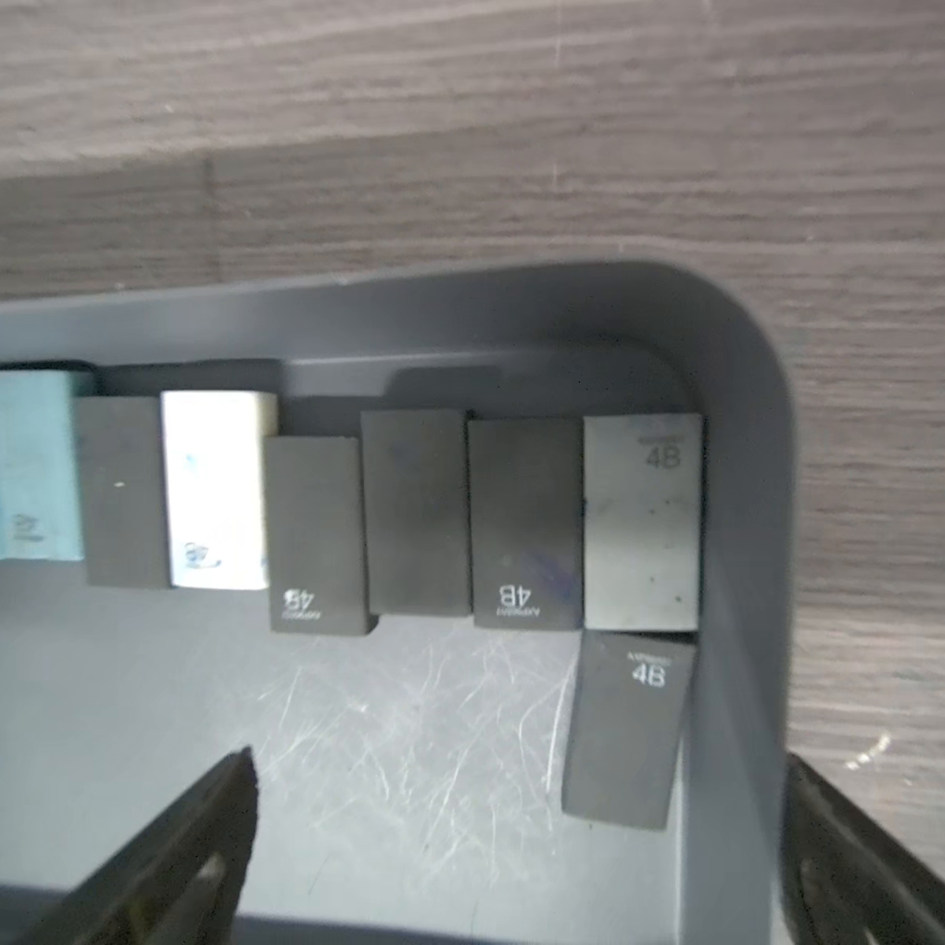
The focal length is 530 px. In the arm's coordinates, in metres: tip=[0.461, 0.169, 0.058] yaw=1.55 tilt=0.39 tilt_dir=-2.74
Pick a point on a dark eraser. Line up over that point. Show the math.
Dark eraser: pixel (523, 454)
Going straight down, the gripper lands at: (550, 678)
Error right in the image ≈ -0.005 m
Error up in the image ≈ 0.053 m
Image right, in the arm's axes = (cos(yaw), sin(yaw)) = (cos(1.55), sin(1.55)) = (0.021, 1.000)
Image up, in the arm's axes = (-sin(yaw), cos(yaw)) = (-1.000, 0.021)
Move = error right × image right + error up × image up = -0.005 × (0.021, 1.000) + 0.053 × (-1.000, 0.021) = (-0.053, -0.004) m
Goal = tip + move = (0.461, 0.169) + (-0.053, -0.004) = (0.408, 0.165) m
Distance to move = √((-0.053)² + (-0.004)²) = 0.053 m
Lined up already (within 0.02 m)? 0.053 ≥ 0.02, so no
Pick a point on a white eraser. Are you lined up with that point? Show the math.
White eraser: pixel (218, 424)
Going straight down, the gripper lands at: (550, 678)
Error right in the image ≈ -0.076 m
Error up in the image ≈ 0.057 m
Image right, in the arm's axes = (cos(yaw), sin(yaw)) = (cos(1.55), sin(1.55)) = (0.021, 1.000)
Image up, in the arm's axes = (-sin(yaw), cos(yaw)) = (-1.000, 0.021)
Move = error right × image right + error up × image up = -0.076 × (0.021, 1.000) + 0.057 × (-1.000, 0.021) = (-0.059, -0.075) m
Goal = tip + move = (0.461, 0.169) + (-0.059, -0.075) = (0.402, 0.094) m
Distance to move = √((-0.059)² + (-0.075)²) = 0.095 m
Lined up (within 0.02 m)? 0.095 ≥ 0.02, so no
